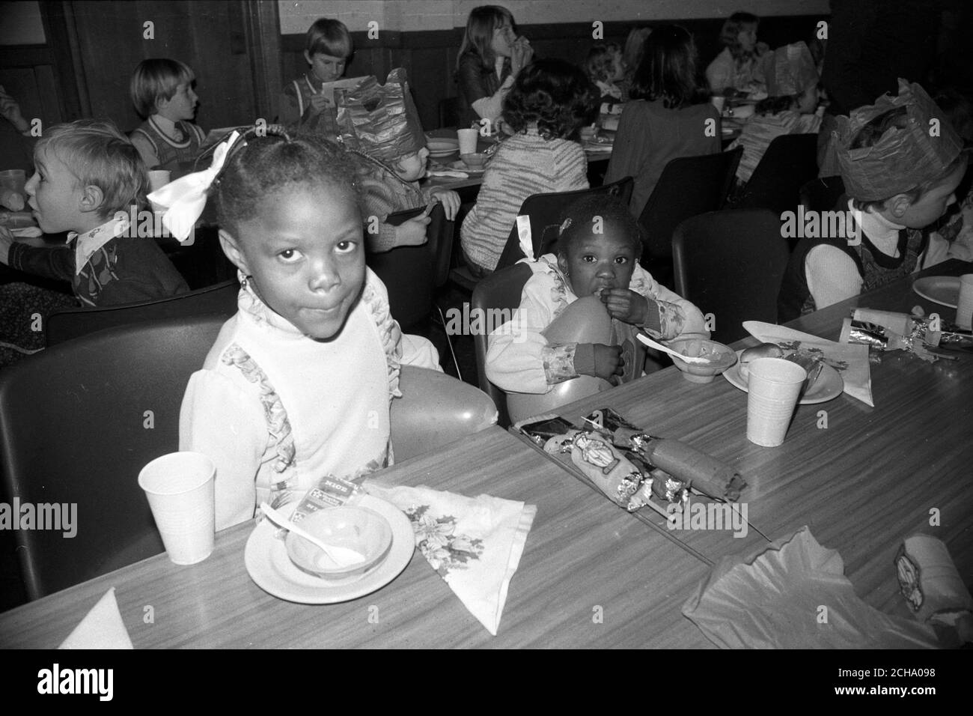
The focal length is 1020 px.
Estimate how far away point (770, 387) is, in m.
1.074
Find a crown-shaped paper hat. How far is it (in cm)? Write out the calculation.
Position in the image: (896, 146)
Endpoints: (842, 177), (947, 119)
Size in pixels = sqrt((947 - 842)^2 + (177 - 119)^2) = 120 px
True size: about 17.8 cm
Distance = focal length * true size / size in pixels = 1020 * 17.8 / 120 = 151.3 cm
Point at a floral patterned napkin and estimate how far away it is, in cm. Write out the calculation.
Position in the image: (467, 541)
Endpoints: (370, 483), (508, 583)
Size in pixels = sqrt((508 - 370)^2 + (583 - 483)^2) = 170 px
True size: about 15.9 cm
Distance = focal length * true size / size in pixels = 1020 * 15.9 / 170 = 95.4 cm
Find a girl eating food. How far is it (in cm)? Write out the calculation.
Position in the image: (296, 334)
Endpoints: (287, 501), (302, 138)
Size in pixels = sqrt((302 - 287)^2 + (501 - 138)^2) = 363 px
True size: about 36.9 cm
Distance = focal length * true size / size in pixels = 1020 * 36.9 / 363 = 103.7 cm
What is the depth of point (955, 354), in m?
1.298
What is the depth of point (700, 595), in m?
0.879
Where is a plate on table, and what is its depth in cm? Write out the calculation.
Position in the image: (317, 589)
Endpoints: (247, 571), (415, 550)
Size in pixels = sqrt((415 - 247)^2 + (571 - 550)^2) = 169 px
True size: about 14.7 cm
Distance = focal length * true size / size in pixels = 1020 * 14.7 / 169 = 88.7 cm
